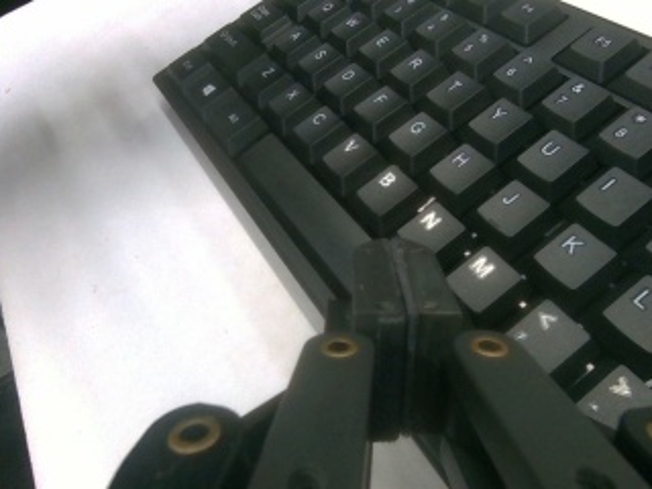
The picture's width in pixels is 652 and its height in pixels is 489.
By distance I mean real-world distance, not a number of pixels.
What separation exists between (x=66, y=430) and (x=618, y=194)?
16.9 centimetres

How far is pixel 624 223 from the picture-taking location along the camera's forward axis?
0.326ft

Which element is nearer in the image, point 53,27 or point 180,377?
point 180,377

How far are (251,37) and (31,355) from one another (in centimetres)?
14.9

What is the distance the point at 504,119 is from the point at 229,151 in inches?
3.59

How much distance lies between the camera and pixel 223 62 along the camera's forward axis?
0.602 feet

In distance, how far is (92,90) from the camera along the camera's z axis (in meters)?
0.236

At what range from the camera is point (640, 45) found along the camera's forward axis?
0.125m

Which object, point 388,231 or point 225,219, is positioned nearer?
point 388,231

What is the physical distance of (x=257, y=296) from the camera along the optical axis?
144 mm

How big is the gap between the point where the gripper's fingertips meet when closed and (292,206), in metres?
0.038

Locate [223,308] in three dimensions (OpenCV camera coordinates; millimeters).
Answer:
(-33, 21, 145)

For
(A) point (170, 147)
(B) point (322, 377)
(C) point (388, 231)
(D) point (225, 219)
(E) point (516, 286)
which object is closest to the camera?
(B) point (322, 377)

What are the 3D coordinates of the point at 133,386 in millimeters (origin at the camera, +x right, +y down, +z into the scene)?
(-59, 44, 140)

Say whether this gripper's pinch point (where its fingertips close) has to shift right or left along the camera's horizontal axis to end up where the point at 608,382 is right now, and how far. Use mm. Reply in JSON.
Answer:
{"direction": "right", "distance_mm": 41}

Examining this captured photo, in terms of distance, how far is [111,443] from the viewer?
13.2cm

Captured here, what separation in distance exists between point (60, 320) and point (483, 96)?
0.533 feet

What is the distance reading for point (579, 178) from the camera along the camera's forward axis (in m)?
0.111

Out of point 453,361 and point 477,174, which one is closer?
point 453,361

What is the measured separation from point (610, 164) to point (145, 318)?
14.8 cm

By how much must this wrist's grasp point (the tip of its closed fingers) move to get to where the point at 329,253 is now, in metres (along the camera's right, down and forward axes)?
(-0.014, -0.004, 0.011)

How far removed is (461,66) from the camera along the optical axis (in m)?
0.143

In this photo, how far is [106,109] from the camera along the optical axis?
22.3 centimetres

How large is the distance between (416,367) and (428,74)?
0.343ft

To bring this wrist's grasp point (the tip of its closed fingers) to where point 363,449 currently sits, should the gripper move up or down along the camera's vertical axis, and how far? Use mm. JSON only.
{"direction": "down", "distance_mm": 17}

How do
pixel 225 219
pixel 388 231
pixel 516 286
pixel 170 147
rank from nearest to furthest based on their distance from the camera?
pixel 516 286
pixel 388 231
pixel 225 219
pixel 170 147

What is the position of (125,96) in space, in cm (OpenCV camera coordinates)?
(-9.9, -7.3, 22.5)
